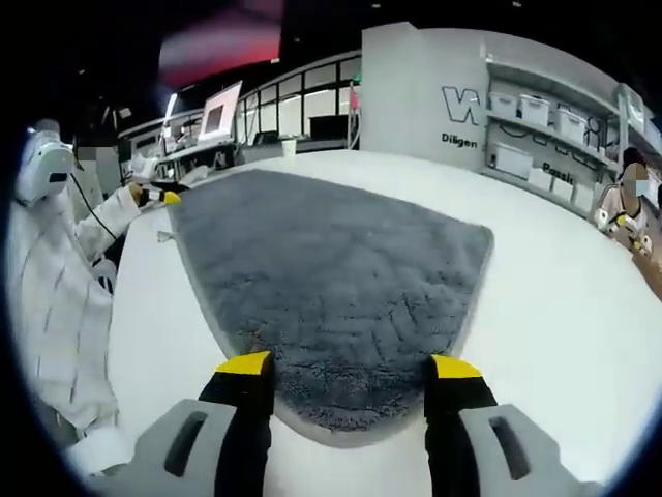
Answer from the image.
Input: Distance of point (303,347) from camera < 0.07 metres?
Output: Nope
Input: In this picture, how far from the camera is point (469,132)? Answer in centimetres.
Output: 192.9 centimetres
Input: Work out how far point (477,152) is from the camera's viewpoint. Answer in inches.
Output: 77.9 inches
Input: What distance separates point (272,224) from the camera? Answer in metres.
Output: 0.277 metres
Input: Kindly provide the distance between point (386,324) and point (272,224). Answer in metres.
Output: 0.205 metres
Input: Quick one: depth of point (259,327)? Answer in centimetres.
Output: 13.5 centimetres
